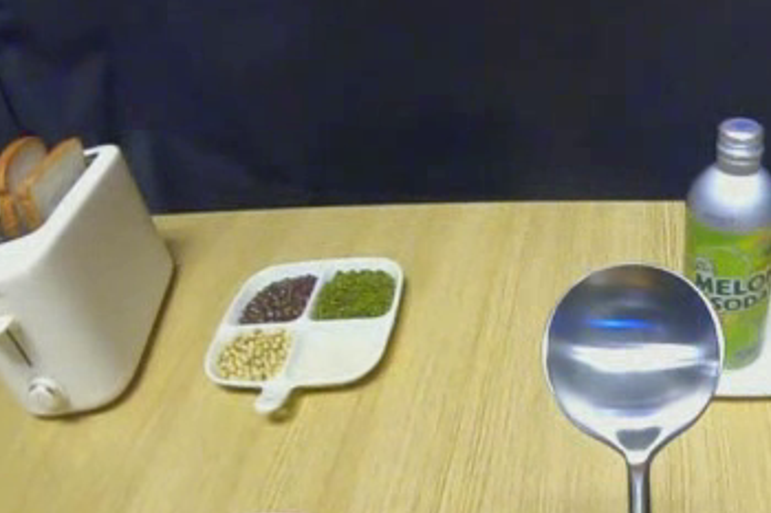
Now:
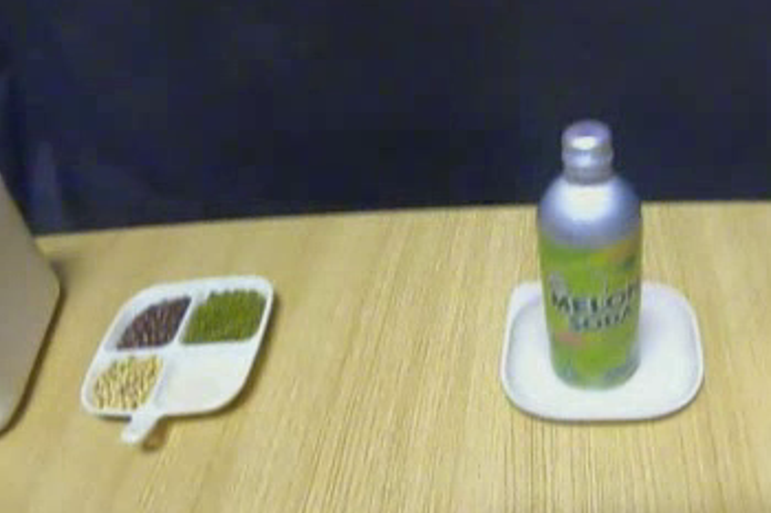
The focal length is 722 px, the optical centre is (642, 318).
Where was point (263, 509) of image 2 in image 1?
[402, 479]
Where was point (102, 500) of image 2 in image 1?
[228, 470]
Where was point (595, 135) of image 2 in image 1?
[749, 129]
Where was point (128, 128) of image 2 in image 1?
[236, 116]
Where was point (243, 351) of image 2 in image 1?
[376, 327]
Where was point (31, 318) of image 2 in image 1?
[147, 291]
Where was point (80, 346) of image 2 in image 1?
[199, 320]
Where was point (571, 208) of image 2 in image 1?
[723, 195]
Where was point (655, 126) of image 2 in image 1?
[765, 129]
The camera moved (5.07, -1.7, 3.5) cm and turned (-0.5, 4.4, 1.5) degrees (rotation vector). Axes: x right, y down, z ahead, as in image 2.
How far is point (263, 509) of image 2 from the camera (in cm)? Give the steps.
Same point in image 1: (402, 479)
Lens distortion: too large to triangulate
Depth ≈ 39.1 cm
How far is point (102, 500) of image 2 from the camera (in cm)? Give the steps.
Same point in image 1: (228, 470)
Lens distortion: too large to triangulate
Depth ≈ 37.9 cm
